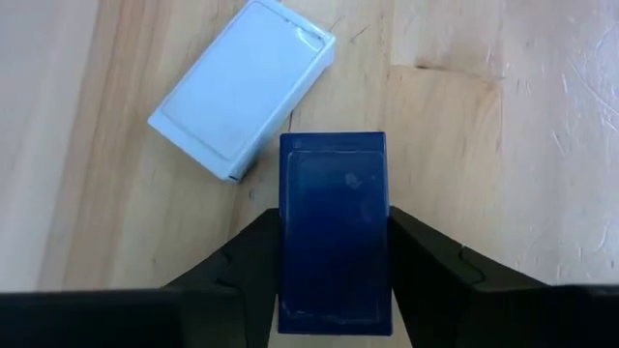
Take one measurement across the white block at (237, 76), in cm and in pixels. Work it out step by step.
Physical size ≈ 3.6 cm
Edges: (205, 51), (287, 116)
Size in the image = √((287 - 205)² + (116 - 51)²) = 105 px
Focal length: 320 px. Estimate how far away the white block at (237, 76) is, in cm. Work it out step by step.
Depth = focal length × physical size / size in the image = 320 × 3.6 / 105 = 11.0 cm
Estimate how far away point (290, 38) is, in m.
0.109
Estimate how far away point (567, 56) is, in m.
0.122
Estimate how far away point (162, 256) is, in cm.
11.3
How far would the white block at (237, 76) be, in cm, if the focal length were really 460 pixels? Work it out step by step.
Depth = focal length × physical size / size in the image = 460 × 3.6 / 105 = 15.8 cm
